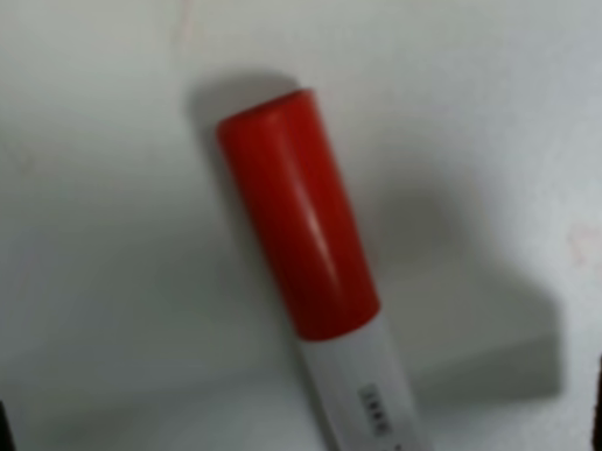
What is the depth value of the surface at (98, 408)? 5.1 inches
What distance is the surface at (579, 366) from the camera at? 5.2 inches
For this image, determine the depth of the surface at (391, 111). 4.7 inches
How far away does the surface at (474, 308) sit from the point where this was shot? 5.1 inches
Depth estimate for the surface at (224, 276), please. 4.9 inches
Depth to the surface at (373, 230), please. 4.9 inches
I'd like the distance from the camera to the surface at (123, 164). 4.7 inches
